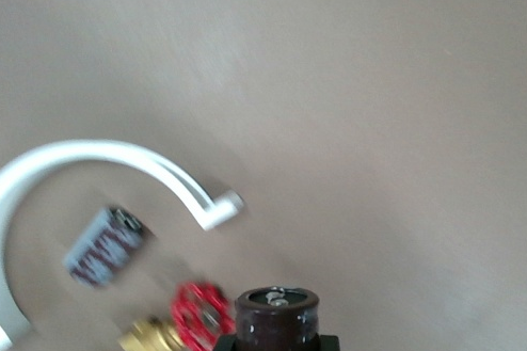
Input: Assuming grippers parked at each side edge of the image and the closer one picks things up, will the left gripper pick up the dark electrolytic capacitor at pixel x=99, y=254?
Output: Yes.
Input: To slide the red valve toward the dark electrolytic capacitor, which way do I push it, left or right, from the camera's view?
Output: Left.
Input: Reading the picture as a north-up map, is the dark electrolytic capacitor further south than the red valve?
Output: No.
